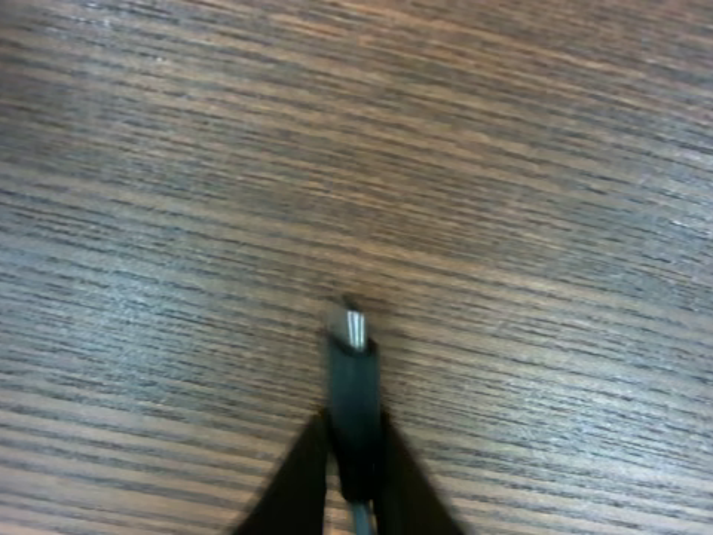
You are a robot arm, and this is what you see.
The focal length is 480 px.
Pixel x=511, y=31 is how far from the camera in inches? ~2.6 inches.
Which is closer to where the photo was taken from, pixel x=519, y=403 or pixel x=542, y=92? Pixel x=542, y=92.
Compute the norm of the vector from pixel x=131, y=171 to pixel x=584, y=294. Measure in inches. ~3.1 inches.
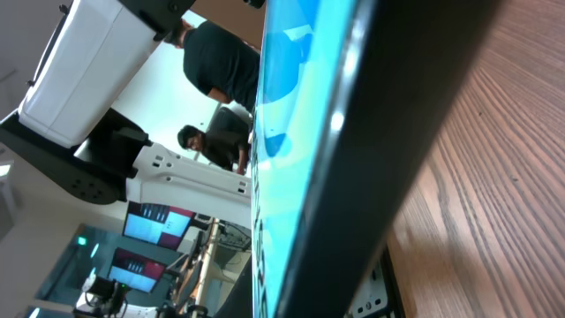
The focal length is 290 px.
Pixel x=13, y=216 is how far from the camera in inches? ~127.4 inches.
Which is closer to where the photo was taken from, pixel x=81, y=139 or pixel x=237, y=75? Pixel x=81, y=139.
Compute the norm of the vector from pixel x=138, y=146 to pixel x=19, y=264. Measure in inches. ~161.6 inches.
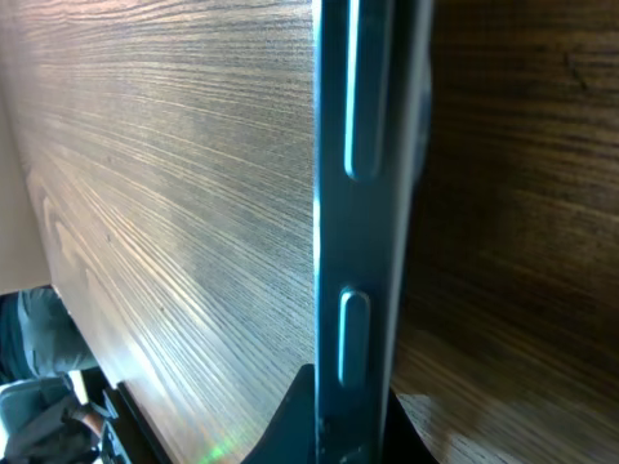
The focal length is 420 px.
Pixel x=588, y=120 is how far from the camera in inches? ~2.5 inches.
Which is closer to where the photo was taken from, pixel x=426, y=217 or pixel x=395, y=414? Pixel x=395, y=414.
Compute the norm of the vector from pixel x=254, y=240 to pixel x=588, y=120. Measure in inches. ~4.7 inches.
